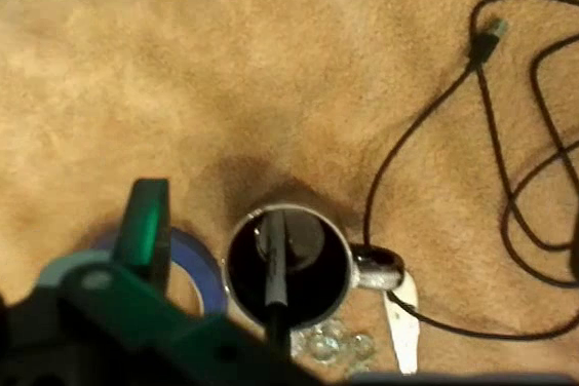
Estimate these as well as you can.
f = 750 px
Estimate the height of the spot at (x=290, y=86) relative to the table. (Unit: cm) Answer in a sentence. The spot at (x=290, y=86) is 0.0 cm above the table.
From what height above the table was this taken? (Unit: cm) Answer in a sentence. The camera is 49.3 cm above the table.
